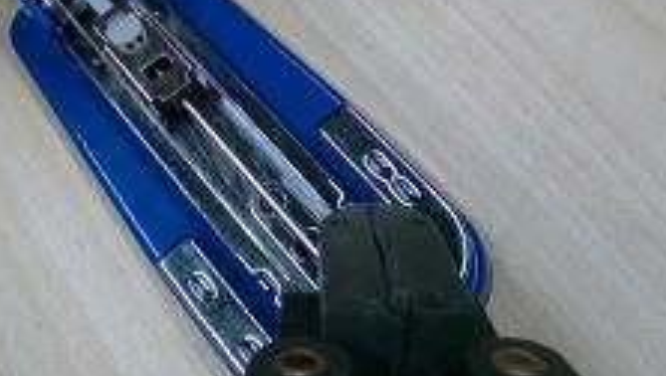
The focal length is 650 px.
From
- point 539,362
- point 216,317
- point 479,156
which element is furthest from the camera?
point 479,156

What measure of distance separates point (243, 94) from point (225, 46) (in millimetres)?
15

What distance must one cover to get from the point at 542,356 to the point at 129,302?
10.4cm

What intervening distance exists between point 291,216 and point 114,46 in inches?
2.57

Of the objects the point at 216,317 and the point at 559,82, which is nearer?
the point at 216,317

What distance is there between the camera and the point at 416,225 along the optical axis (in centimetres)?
9.8

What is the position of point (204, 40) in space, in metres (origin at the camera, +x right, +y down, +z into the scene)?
(-0.031, -0.036, 0.159)

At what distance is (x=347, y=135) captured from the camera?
0.143 m

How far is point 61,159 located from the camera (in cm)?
16.4

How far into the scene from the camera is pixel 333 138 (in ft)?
0.472

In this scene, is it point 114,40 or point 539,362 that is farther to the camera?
point 114,40

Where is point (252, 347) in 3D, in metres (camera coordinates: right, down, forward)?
(-0.015, 0.029, 0.116)

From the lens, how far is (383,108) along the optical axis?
157 millimetres

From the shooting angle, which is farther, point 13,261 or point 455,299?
point 13,261

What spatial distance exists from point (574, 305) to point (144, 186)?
97mm

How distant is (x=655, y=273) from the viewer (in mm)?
135

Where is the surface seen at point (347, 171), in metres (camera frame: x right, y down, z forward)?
(0.003, -0.003, 0.139)

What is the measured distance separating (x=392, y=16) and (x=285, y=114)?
0.133 feet

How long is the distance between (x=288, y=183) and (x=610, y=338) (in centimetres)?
7.4

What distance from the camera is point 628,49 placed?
15.3 cm

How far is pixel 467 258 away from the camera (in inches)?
5.38

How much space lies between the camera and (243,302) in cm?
12.0

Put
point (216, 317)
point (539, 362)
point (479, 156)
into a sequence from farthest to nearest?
1. point (479, 156)
2. point (216, 317)
3. point (539, 362)
